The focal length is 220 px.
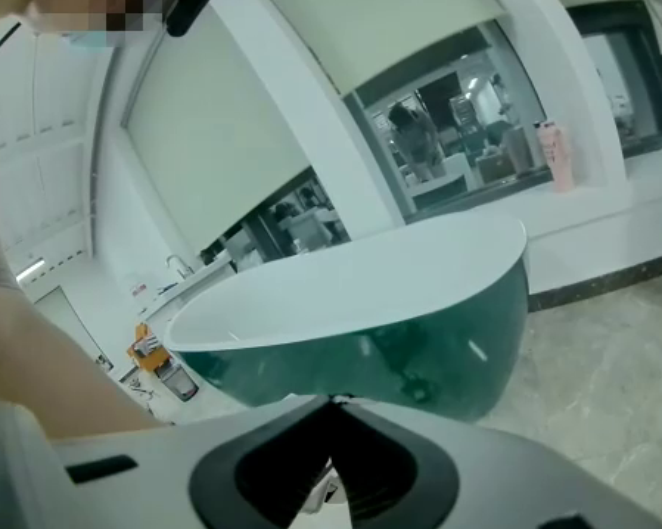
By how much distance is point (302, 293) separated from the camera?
101.9 centimetres

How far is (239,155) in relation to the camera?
118.6cm

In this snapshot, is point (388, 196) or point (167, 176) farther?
point (167, 176)

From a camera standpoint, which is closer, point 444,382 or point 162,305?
point 444,382

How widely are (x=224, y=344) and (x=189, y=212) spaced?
155.3 centimetres

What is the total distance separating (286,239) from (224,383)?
1.18 meters

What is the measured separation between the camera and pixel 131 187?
158.4 cm

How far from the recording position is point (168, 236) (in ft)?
5.62

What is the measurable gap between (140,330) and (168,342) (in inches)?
165.57

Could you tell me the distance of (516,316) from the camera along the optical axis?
1.136 ft

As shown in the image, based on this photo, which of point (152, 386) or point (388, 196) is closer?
point (388, 196)

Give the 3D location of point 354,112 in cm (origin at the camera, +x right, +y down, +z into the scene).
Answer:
(10.4, -67.7, 90.1)

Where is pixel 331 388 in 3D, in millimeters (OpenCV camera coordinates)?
(0, 273, 448)

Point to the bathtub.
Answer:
(373,311)

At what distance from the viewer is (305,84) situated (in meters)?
0.76

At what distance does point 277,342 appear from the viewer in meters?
0.42

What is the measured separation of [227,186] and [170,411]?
1958mm

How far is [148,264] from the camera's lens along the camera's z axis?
6.821 ft
